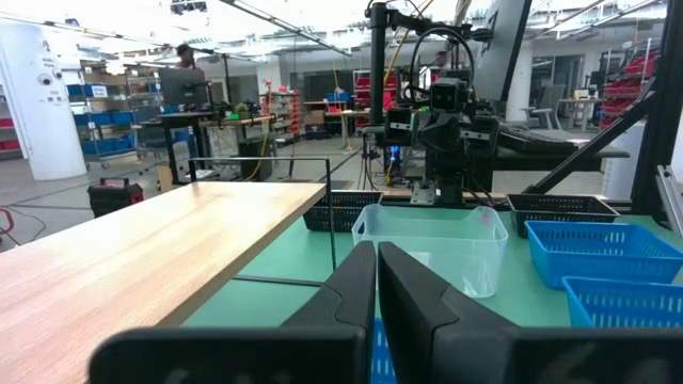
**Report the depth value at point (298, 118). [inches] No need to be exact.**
approximately 157 inches

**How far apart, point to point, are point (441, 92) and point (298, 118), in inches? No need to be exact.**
approximately 142 inches

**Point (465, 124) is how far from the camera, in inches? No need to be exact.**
approximately 27 inches

